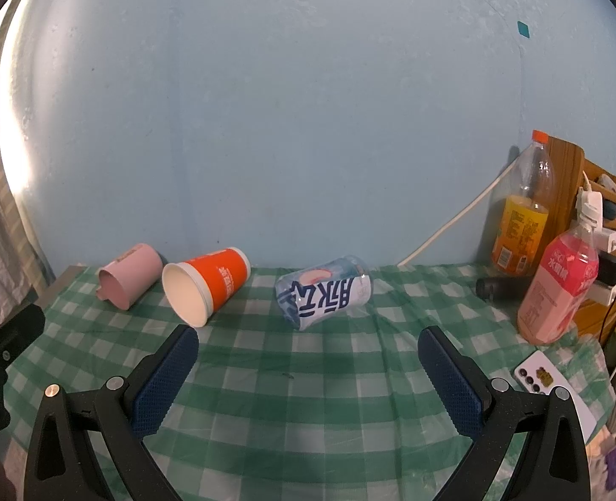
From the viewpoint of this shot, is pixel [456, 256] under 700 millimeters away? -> Yes
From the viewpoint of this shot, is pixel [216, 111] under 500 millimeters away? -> Yes
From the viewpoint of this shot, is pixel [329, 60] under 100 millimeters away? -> No
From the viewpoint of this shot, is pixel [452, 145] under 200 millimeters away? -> No
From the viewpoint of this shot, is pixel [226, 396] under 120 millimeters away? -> No
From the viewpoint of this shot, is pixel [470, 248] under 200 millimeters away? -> No
